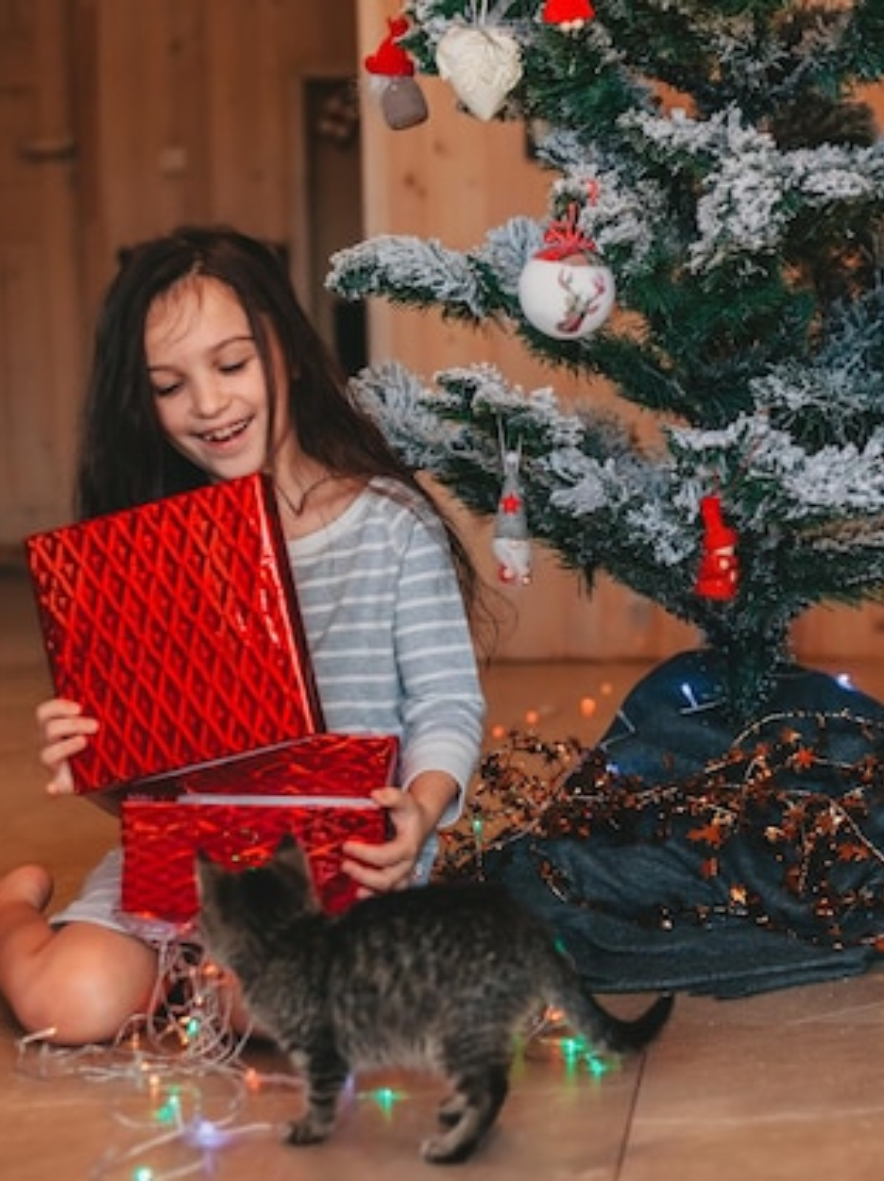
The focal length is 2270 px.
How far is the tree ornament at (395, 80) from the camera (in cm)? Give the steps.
Opposite edges: (389, 19), (414, 128)
Real size ≈ 11.9 cm
Apparent size = √((414 - 389)² + (128 - 19)²) = 112 px
Depth = focal length · real size / apparent size = 2270 · 11.9 / 112 = 241.2 cm
